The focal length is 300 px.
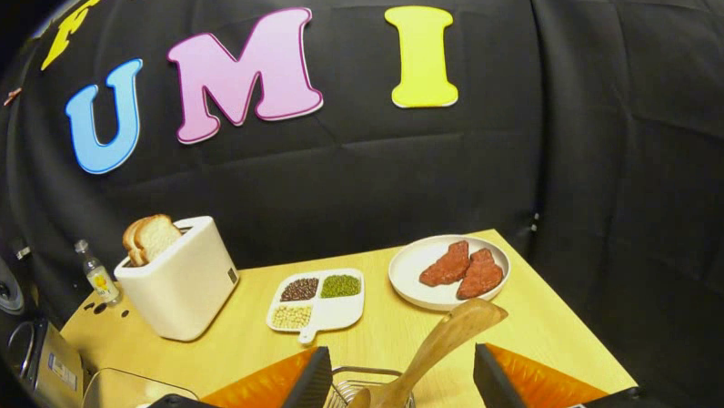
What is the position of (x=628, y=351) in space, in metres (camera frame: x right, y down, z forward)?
(0.728, 0.462, 0.443)

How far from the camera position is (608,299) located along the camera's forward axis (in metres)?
0.539

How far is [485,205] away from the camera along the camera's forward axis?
2.409 feet

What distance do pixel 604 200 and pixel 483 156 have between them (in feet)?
1.155

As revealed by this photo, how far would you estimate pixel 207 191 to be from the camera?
2.065 ft

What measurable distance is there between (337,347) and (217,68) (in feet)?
2.202

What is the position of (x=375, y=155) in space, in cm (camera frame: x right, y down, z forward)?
(2.8, -12.5, 65.7)

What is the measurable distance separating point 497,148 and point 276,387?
75.3cm

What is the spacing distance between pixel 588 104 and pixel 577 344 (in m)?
0.650

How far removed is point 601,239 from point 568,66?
541mm

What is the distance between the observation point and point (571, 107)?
1.916 feet

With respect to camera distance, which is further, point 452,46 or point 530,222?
point 530,222

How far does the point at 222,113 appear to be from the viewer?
581mm

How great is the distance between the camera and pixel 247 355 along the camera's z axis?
34.9 cm

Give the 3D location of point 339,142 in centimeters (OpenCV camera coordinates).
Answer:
(-5.2, -15.5, 63.8)

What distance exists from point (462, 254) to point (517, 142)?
43.5 centimetres

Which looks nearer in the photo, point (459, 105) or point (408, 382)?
point (408, 382)

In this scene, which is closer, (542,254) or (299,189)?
(299,189)

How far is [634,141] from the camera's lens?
0.438 metres

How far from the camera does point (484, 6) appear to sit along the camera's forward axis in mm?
560

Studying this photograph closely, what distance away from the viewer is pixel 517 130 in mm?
681

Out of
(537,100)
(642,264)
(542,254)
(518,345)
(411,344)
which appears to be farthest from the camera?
(542,254)

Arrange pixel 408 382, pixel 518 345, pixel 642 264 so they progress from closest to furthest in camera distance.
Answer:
pixel 408 382, pixel 518 345, pixel 642 264
